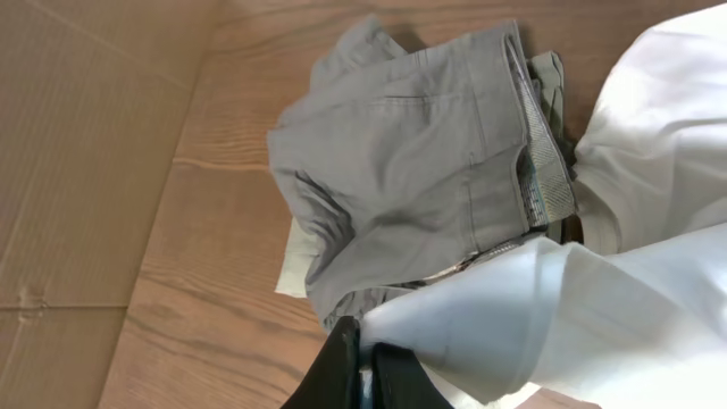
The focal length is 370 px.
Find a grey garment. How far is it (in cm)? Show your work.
Pixel: (400, 141)
Edge pixels: (281, 191), (523, 120)
Span in pixels = √((523 − 281)² + (191 − 120)²) = 252 px
Physical span ≈ 24.6 cm
Distance from the camera = focal length × physical span ÷ span in pixels = 370 × 24.6 ÷ 252 = 36.1 cm
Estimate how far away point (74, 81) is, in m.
0.510
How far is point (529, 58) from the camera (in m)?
0.383
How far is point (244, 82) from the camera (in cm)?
59.9
